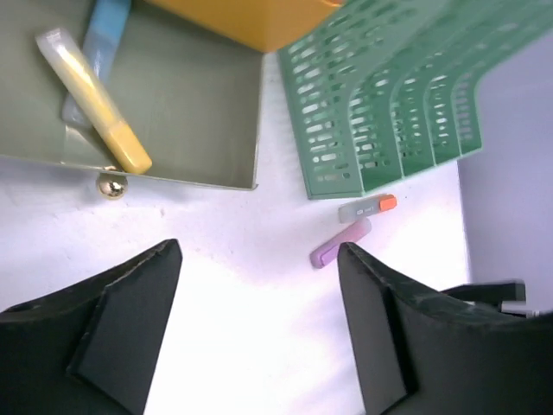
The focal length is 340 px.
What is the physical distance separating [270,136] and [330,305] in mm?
237

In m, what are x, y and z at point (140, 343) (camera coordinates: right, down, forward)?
(-0.041, 0.042, 0.107)

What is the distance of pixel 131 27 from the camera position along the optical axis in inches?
11.88

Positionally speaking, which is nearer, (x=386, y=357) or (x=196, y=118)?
(x=386, y=357)

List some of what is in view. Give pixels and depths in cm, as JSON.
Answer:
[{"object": "open grey drawer", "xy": [190, 104], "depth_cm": 33.1}]

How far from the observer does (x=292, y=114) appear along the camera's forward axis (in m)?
0.437

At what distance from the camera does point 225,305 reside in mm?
369

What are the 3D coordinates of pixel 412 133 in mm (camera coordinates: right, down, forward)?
(205, -111, 486)

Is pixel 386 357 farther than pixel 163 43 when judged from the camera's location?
No

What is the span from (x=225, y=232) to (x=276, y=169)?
0.342 ft

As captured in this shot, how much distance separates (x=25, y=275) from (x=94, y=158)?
0.111 metres

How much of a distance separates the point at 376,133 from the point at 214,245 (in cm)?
25.5

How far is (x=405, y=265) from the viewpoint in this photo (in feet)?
1.825

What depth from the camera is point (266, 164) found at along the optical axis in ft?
1.344

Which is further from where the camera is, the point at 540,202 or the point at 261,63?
the point at 540,202

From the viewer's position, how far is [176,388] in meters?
0.334

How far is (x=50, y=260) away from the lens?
280mm

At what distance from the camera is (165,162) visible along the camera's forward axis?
323 millimetres
